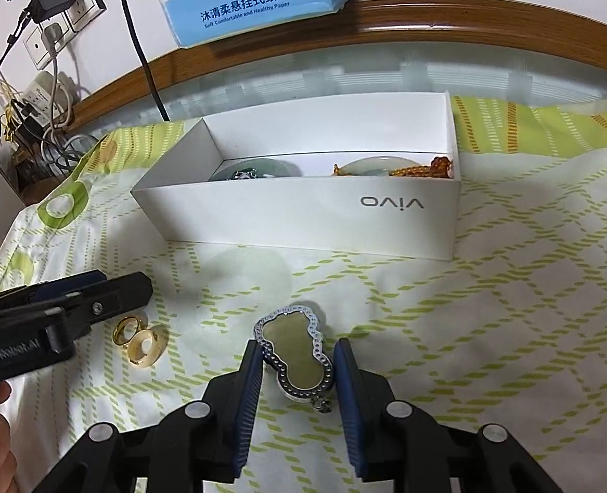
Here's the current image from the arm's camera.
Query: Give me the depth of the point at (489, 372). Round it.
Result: 10 cm
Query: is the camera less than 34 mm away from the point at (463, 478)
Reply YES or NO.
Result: NO
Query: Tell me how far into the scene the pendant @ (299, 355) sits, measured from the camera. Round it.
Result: 12 cm
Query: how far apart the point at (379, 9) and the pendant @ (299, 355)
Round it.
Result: 24 cm
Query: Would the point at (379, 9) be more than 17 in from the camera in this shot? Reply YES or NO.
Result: NO
